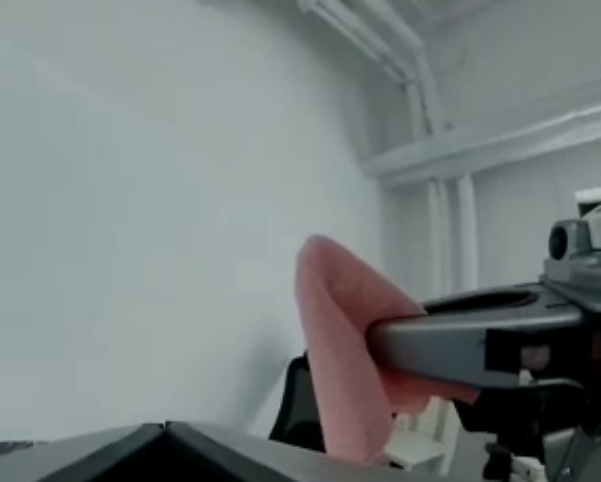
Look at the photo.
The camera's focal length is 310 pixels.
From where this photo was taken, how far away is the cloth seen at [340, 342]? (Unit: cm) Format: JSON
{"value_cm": 15}
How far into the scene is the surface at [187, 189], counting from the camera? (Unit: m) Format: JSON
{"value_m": 1.19}
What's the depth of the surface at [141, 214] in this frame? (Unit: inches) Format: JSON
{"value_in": 41}
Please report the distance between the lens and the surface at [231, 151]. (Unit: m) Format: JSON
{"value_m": 1.38}
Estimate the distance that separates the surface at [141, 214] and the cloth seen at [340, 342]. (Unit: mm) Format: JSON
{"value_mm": 1068}
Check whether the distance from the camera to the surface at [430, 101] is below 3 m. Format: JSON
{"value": true}
